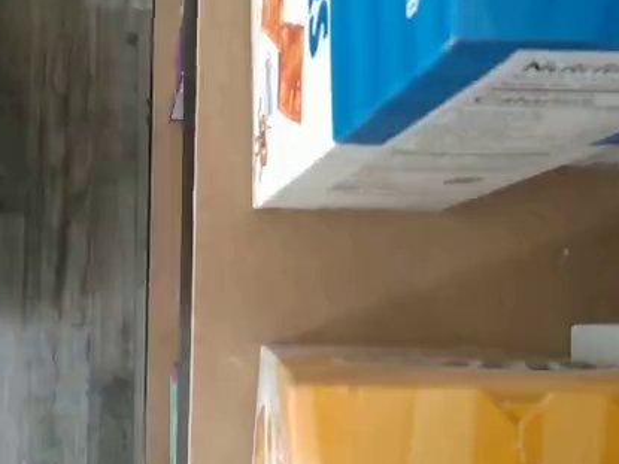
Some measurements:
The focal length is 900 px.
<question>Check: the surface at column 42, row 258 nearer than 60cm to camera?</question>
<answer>no</answer>
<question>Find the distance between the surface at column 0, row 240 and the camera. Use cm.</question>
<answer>Somewhere near 99.8cm.</answer>
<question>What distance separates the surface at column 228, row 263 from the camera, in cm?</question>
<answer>Roughly 32.8cm.</answer>
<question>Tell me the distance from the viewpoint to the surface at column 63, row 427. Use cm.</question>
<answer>That's 99.0cm.</answer>
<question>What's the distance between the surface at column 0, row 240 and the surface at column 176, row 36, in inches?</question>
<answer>Around 11.8in.</answer>
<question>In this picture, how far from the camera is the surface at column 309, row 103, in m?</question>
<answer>0.228m, roughly.</answer>
